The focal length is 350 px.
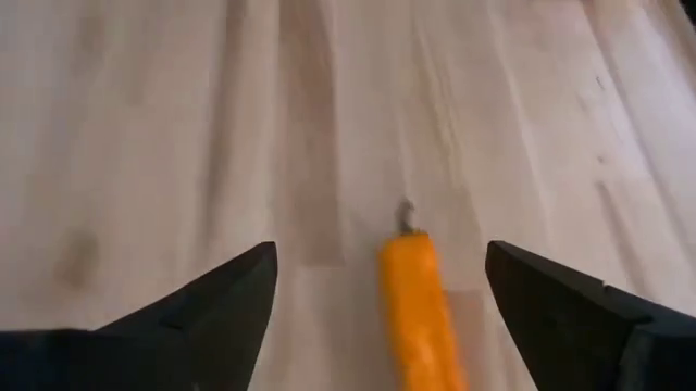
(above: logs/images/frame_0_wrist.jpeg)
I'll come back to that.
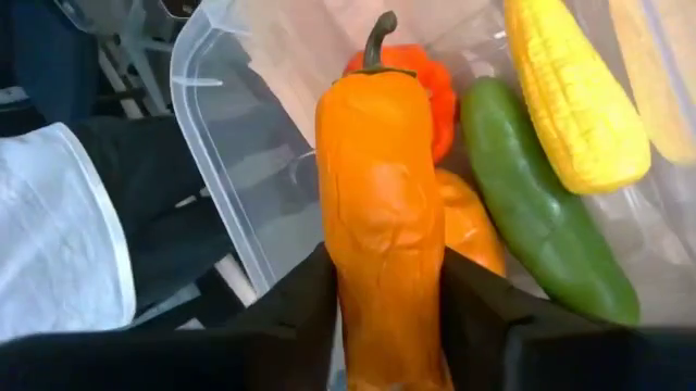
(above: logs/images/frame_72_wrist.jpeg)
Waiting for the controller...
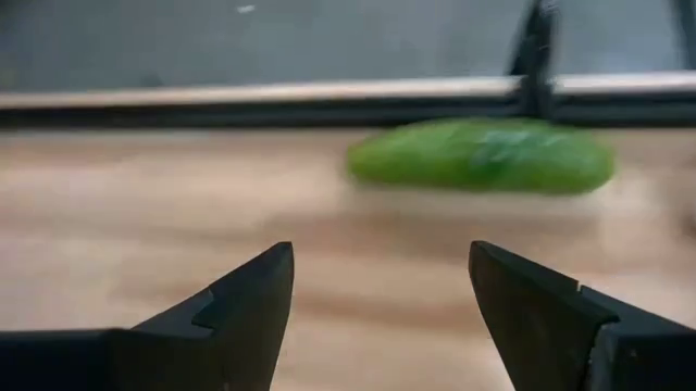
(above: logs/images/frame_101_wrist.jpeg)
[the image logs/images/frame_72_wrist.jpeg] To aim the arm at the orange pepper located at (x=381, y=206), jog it 4 mm to the left and 25 mm up.
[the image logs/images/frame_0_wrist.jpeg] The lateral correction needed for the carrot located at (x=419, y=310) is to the right.
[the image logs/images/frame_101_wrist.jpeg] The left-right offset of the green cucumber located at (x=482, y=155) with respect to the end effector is 64 mm to the right.
